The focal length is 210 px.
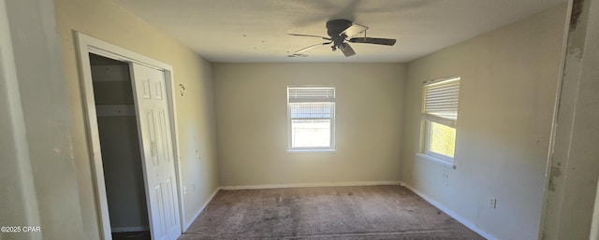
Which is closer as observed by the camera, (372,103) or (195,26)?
(195,26)

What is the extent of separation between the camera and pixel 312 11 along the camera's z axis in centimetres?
167

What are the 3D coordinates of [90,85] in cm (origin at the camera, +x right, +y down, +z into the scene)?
(-133, -22, 131)

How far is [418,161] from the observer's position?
11.3 ft

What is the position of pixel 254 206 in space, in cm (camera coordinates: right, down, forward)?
(-68, 130, 309)

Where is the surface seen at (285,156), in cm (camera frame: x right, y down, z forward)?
(-25, 66, 377)

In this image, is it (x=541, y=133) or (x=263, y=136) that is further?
(x=263, y=136)

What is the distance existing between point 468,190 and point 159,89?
3690mm

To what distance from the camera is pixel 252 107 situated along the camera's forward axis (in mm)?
3643

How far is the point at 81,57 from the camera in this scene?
125 centimetres

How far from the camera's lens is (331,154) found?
12.5 feet

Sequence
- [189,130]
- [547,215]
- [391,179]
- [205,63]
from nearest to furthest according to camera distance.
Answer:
[547,215]
[189,130]
[205,63]
[391,179]

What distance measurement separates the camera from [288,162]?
149 inches

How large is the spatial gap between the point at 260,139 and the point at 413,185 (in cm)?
278

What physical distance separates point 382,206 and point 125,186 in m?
3.31

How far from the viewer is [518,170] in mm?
1945

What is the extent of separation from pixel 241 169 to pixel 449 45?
366 cm

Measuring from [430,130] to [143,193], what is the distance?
4.03 metres

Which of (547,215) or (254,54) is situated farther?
(254,54)

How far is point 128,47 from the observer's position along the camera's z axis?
165 cm

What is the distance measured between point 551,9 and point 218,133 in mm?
4143

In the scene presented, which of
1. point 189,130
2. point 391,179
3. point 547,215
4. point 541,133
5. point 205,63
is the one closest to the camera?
point 547,215

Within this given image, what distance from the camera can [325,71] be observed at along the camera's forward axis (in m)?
3.65
